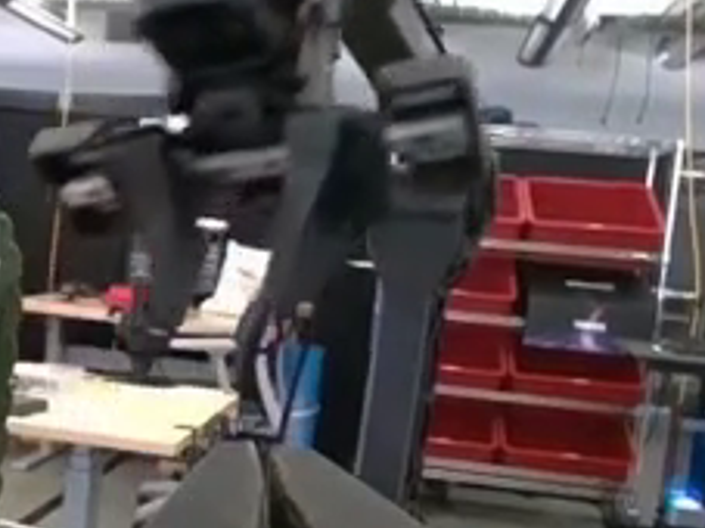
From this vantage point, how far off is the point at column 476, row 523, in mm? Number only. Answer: 4420
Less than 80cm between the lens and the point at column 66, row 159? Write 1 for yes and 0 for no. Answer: 1
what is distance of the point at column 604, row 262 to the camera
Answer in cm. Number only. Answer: 453.0
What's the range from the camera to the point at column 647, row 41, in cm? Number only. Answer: 526.9
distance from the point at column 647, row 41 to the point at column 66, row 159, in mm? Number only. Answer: 5195
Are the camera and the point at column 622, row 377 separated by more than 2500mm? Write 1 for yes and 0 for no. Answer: 1
